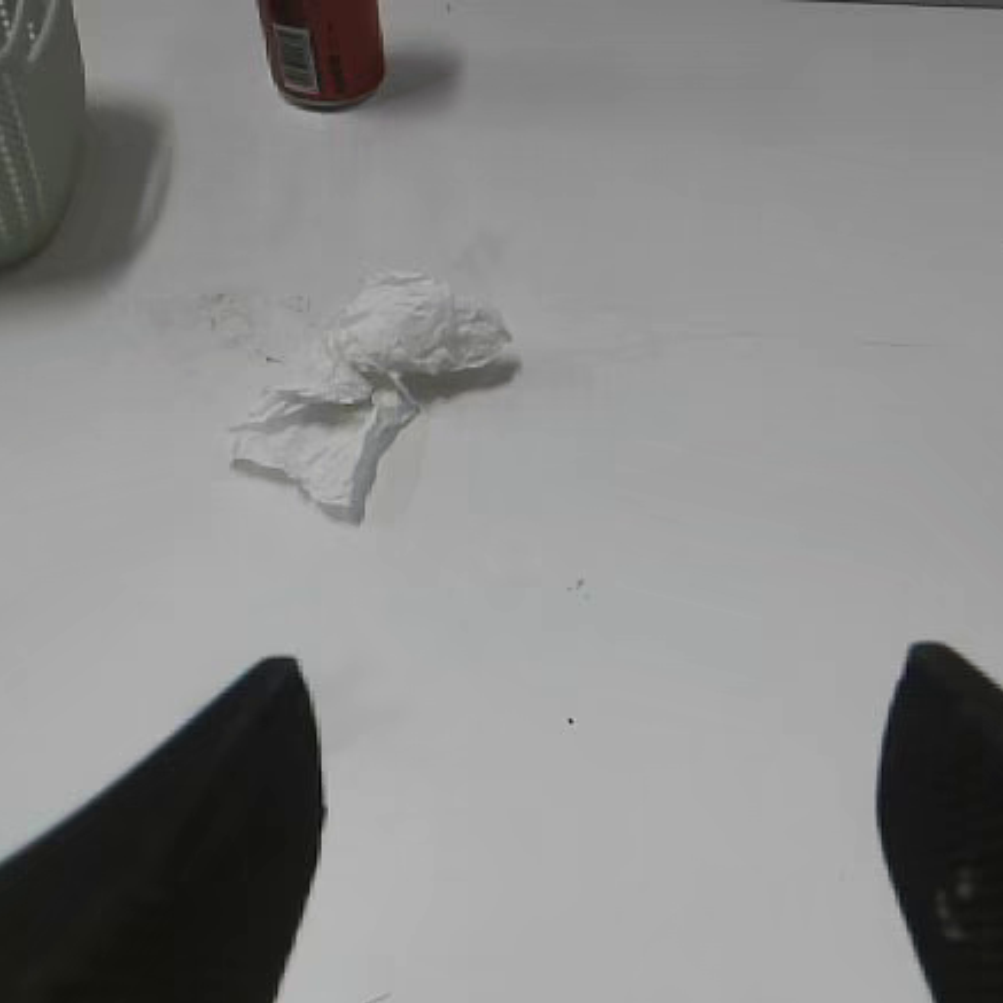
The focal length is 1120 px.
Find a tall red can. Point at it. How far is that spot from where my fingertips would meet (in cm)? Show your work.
Where the fingertips would meet: pixel (609, 745), depth ≈ 12.1 cm
Tall red can: pixel (317, 47), depth ≈ 50.4 cm
Ahead = object depth − fingertip depth = 50.4 − 12.1 = 38.3 cm
Right of the fingertips ≈ -13.3 cm
Down from the fingertips ≈ -23.1 cm
Distance = √(ahead² + right² + down²) = √(38.3² + (-13.3)² + (-23.1)²) = 46.7 cm
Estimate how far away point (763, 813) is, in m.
0.328
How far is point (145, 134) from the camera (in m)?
0.518
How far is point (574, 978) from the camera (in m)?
0.298
